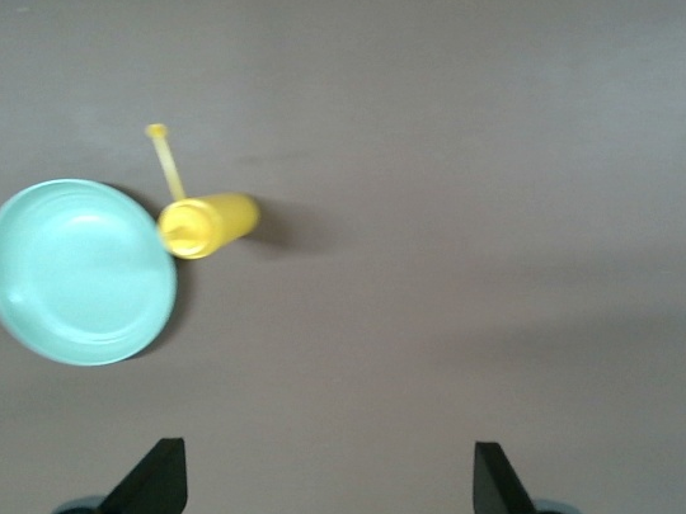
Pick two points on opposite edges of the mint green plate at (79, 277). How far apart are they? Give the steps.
True size ≈ 19.8 cm
Opposite edges: (34, 186), (118, 360)
Size in the image = √((118 − 34)² + (360 − 186)²) = 193 px
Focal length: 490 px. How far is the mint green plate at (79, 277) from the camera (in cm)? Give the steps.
Depth = focal length × true size ÷ size in the image = 490 × 19.8 ÷ 193 = 50.3 cm
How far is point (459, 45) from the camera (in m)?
0.487
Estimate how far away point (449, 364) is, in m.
0.552
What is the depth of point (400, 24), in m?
0.484
